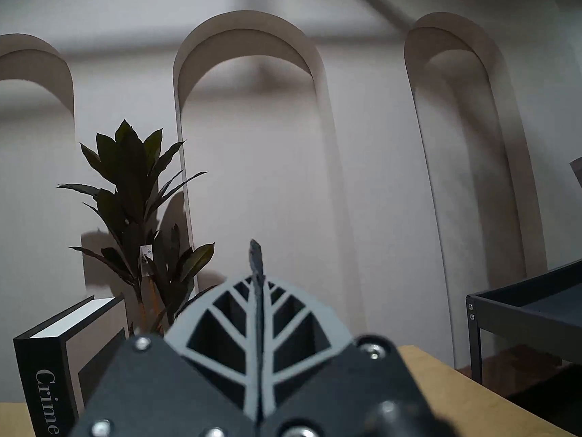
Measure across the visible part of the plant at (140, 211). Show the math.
Real size ≈ 70.9 cm
Endpoints: (85, 146), (195, 275)
Apparent size = √((195 − 85)² + (275 − 146)²) = 170 px
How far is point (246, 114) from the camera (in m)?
1.841
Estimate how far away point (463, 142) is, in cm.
201.8
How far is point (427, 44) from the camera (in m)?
2.074
